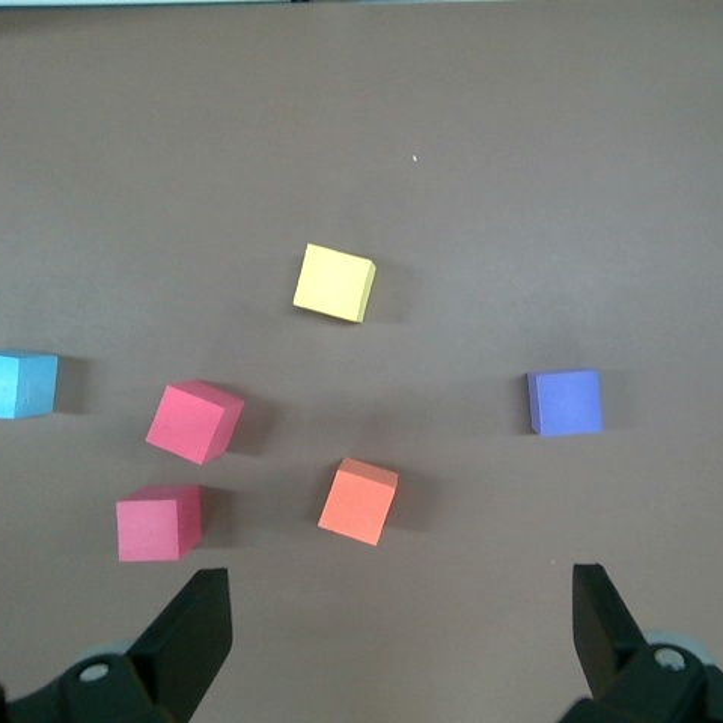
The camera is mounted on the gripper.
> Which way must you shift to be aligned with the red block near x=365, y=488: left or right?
left
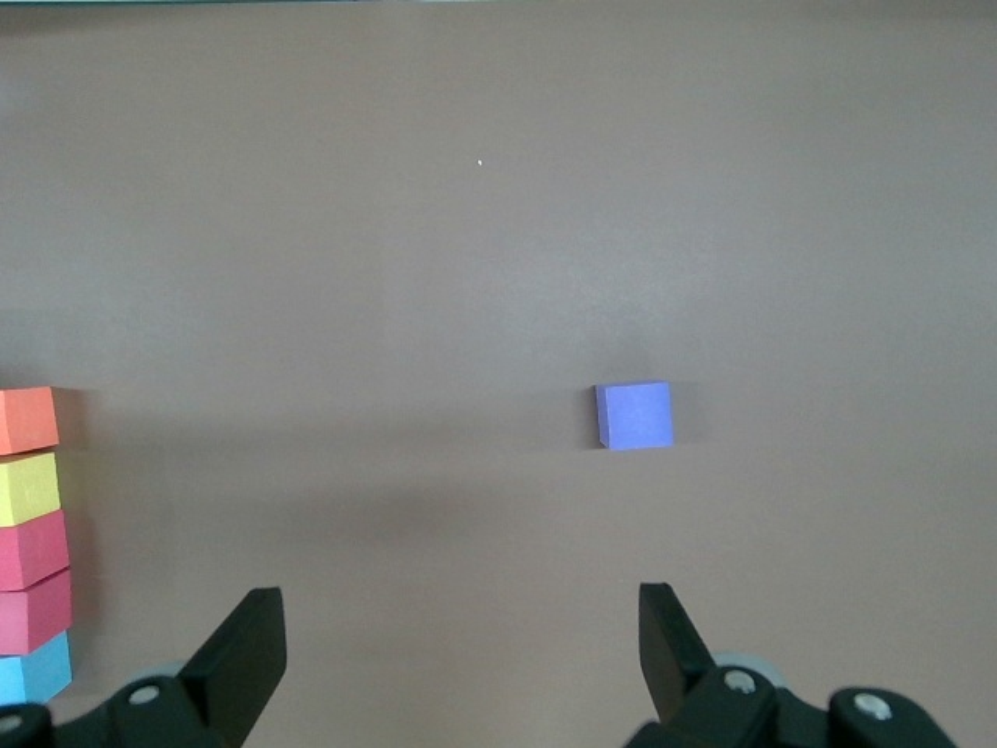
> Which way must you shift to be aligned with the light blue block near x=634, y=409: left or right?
right
